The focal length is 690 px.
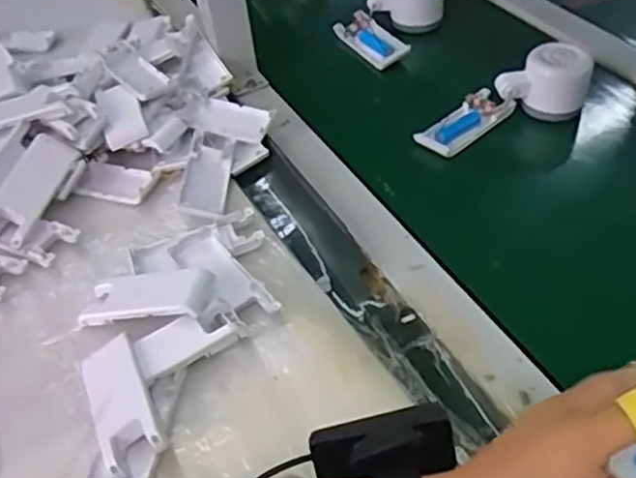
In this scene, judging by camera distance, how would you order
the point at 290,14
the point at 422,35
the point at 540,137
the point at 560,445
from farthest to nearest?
the point at 290,14 → the point at 422,35 → the point at 540,137 → the point at 560,445

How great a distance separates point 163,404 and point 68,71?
419 millimetres

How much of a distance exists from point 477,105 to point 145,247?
1.102ft

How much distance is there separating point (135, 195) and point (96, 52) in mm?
173

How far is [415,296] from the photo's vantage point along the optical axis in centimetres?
50.7

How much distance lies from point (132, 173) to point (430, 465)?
1.339 ft

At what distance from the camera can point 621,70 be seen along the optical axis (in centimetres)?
64.1

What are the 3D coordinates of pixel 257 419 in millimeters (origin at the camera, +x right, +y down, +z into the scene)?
(-39, 115, 438)

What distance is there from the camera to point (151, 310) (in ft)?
1.559

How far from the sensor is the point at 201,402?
0.447 meters

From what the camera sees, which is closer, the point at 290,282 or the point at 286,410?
the point at 286,410

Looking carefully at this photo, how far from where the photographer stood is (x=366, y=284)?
51.3 cm

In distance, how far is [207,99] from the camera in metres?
0.660

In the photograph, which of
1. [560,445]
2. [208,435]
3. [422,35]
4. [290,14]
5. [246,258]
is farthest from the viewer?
[290,14]

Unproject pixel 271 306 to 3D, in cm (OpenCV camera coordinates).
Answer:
(-3.3, 4.8, 49.0)

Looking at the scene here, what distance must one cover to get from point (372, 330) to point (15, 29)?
0.655 meters

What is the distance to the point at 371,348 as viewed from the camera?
1.537 ft

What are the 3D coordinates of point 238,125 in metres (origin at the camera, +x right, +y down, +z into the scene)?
(-0.074, -0.105, 0.637)

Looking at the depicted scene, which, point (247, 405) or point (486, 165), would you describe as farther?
point (486, 165)

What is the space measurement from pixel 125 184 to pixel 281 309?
20.9 centimetres

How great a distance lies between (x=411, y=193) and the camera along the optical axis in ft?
2.178

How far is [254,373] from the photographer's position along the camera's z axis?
1.511 feet

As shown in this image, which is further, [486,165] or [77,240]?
[486,165]
